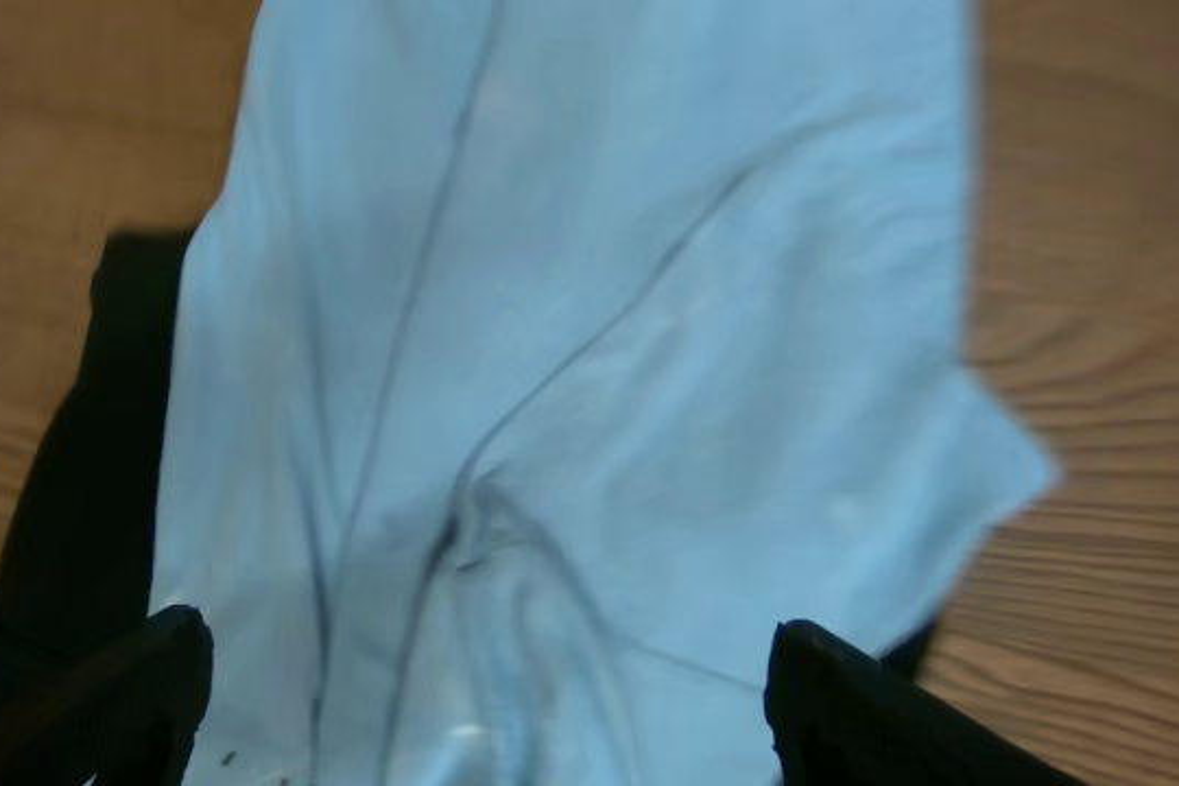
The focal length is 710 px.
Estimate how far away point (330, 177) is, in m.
0.224
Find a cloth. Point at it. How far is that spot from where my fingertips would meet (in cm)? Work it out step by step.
Where the fingertips would meet: pixel (486, 645), depth ≈ 9.5 cm
Cloth: pixel (586, 424), depth ≈ 22.5 cm
Forward = object depth − fingertip depth = 22.5 − 9.5 = 13.0 cm
Right of the fingertips ≈ 3.0 cm
Down from the fingertips ≈ -2.4 cm
Straight-line distance = √(forward² + right² + down²) = √(13.0² + 3.0² + (-2.4)²) = 13.6 cm
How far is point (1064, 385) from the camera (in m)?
0.246
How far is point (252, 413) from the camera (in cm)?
21.7
